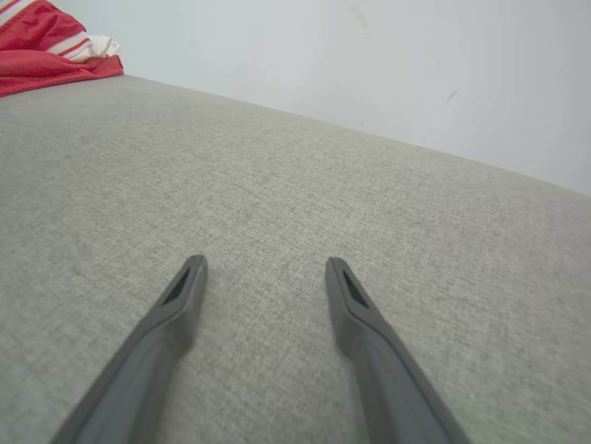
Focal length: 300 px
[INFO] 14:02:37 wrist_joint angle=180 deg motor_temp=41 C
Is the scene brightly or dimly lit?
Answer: Brightly and evenly lit.
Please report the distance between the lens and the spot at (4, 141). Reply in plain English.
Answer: The depth of the spot at (4, 141) is 157 millimetres.
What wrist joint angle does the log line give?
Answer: The log line gives a wrist joint angle of 180 degrees.
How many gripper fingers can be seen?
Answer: Two gripper fingers can be seen.
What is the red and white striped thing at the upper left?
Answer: It looks like a crumpled piece of fabric.
